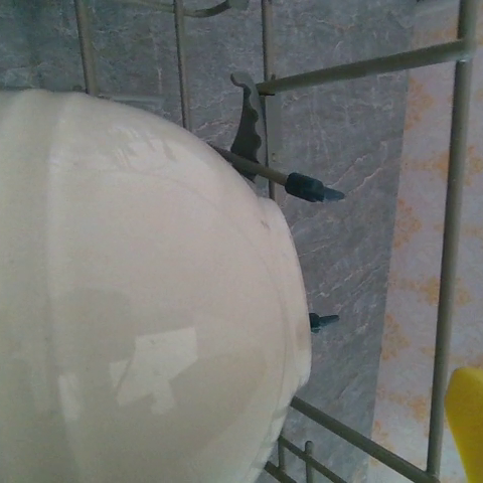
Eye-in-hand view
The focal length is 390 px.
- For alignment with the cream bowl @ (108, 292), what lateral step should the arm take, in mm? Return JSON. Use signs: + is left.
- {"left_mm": 28}
